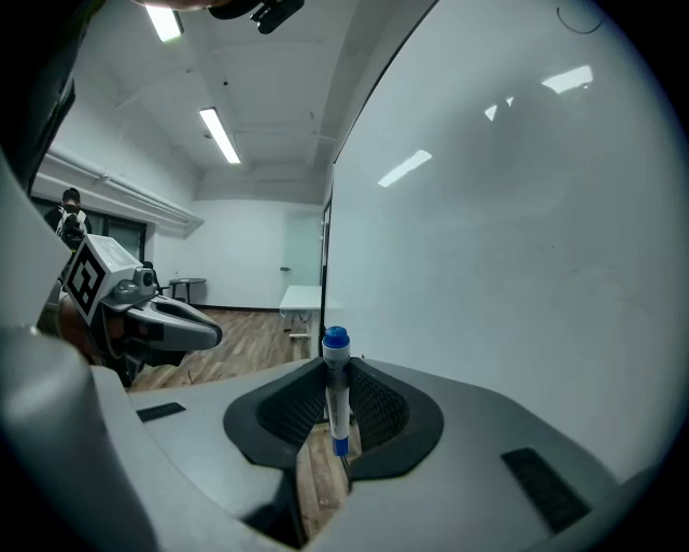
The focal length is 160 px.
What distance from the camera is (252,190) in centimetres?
317.3

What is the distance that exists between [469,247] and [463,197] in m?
0.055

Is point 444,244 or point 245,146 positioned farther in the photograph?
point 245,146

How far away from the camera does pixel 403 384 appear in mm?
64

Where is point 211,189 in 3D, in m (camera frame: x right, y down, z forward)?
(-3.097, -2.047, 2.937)

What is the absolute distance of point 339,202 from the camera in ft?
2.151

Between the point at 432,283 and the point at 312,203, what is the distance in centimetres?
377.0

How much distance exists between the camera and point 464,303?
0.142m

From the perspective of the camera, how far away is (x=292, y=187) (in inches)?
132.24

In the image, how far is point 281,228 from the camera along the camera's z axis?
11.157ft

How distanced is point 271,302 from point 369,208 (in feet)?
11.912

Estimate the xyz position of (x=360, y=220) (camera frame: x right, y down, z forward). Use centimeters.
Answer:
(4.6, -15.1, 42.7)

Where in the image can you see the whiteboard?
(518, 217)

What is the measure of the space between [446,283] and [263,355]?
2240mm

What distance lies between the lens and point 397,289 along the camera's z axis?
258 millimetres

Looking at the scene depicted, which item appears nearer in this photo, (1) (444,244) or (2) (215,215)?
(1) (444,244)

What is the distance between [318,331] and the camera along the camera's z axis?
1.460m

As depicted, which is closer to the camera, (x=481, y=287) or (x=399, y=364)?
(x=481, y=287)
